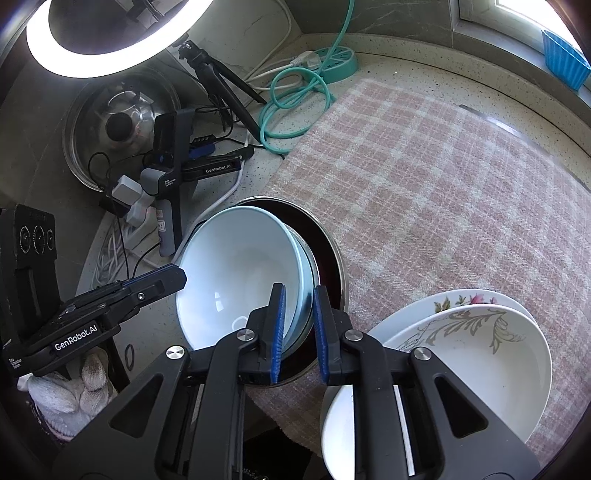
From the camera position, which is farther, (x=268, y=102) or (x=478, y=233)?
(x=268, y=102)

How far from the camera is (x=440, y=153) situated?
199 millimetres

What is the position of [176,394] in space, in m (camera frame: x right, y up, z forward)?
(-0.036, -0.047, 0.048)

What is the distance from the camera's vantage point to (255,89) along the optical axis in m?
0.351

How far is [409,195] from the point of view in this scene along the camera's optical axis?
200 millimetres

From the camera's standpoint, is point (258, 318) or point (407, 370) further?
point (258, 318)

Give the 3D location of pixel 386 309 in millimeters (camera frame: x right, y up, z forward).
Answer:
(77, -64, 178)

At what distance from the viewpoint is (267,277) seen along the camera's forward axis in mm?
160

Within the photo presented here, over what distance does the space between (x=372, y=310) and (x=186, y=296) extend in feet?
0.508

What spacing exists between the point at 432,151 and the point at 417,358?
8.64 inches

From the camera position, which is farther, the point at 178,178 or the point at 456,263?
the point at 178,178

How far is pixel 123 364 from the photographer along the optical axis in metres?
0.327

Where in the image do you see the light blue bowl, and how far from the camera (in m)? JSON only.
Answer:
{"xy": [240, 274], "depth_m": 0.170}

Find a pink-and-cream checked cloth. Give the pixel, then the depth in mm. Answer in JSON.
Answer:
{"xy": [425, 177], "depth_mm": 199}

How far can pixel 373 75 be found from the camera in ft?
1.054

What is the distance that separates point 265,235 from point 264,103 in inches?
14.04

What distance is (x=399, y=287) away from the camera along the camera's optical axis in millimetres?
180

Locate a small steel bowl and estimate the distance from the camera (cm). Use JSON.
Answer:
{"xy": [314, 266], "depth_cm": 14.2}

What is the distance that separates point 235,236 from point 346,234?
10.6 cm

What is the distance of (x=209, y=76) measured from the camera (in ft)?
0.846
